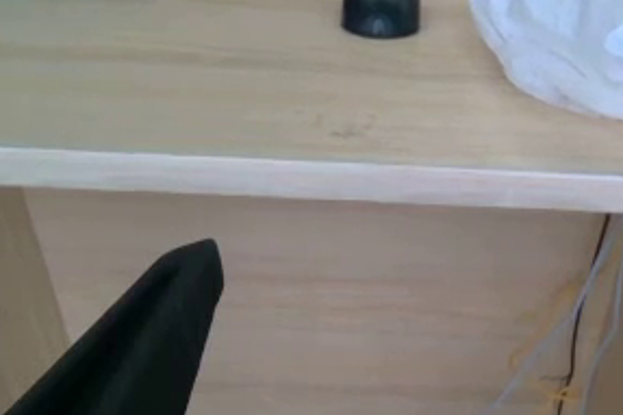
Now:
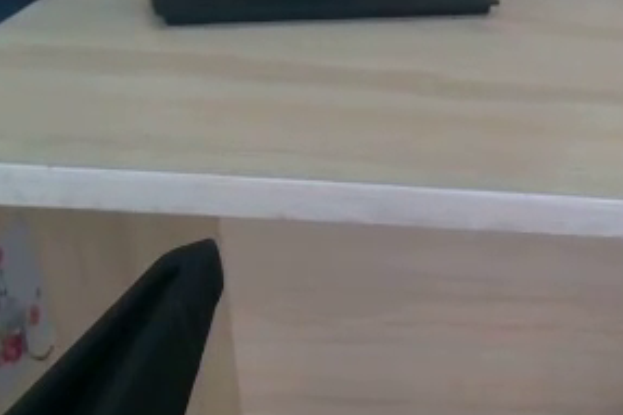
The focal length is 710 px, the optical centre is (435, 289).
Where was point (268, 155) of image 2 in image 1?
out of view
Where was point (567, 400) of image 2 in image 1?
[403, 379]
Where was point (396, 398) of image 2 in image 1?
[231, 374]
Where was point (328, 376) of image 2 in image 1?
hidden
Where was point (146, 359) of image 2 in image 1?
on the gripper
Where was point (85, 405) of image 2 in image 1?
on the gripper
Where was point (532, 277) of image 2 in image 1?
[340, 253]
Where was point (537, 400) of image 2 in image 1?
[372, 379]
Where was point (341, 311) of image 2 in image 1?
hidden
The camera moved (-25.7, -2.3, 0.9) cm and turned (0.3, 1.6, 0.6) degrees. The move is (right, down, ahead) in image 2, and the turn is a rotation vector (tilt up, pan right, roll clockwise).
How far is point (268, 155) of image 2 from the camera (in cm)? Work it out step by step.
Same point in image 1: out of view, so can't triangulate
Estimated depth ≈ 31.3 cm
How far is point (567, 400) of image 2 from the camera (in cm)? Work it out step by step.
Same point in image 1: (403, 379)
Lens distortion: small
With the camera's turn undone = (403, 379) rotated by (-0.3, -1.6, -0.6) degrees = (384, 383)
Parallax in x = 384 − 567 = -183 px
Pixels from centre = 384 − 435 = -51 px
Depth = (focal length × move right − pixels from centre × move ahead) / parallax = (710 × (-25.7) − (-51) × 0.9) / (-183) = (-18247 − (-45.9)) / (-183) = -18201.1 / (-183) = 99.5 cm
